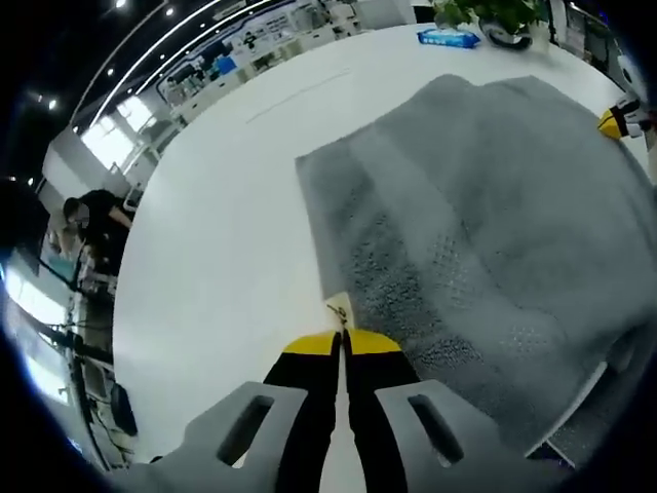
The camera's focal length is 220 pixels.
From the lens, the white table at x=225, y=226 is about 22 cm away.
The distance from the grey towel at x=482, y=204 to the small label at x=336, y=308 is 12 cm.
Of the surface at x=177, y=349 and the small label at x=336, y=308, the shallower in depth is the small label at x=336, y=308.
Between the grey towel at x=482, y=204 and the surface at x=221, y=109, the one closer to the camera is the grey towel at x=482, y=204.
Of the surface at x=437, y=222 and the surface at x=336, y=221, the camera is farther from the surface at x=336, y=221.
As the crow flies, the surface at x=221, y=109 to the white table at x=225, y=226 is 62 cm.
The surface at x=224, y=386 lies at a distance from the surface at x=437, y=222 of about 20 cm.
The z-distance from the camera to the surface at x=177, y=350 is 16 cm.
